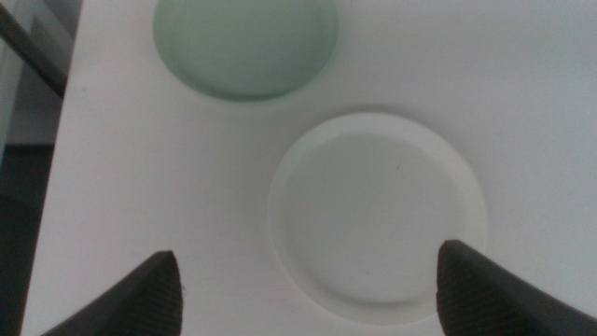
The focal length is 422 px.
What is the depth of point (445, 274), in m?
0.113
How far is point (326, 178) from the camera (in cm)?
39.6
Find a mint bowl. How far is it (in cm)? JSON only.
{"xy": [244, 42], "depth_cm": 44.7}
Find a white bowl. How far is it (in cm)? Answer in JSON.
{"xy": [378, 215], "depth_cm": 38.5}
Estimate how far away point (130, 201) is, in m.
0.388
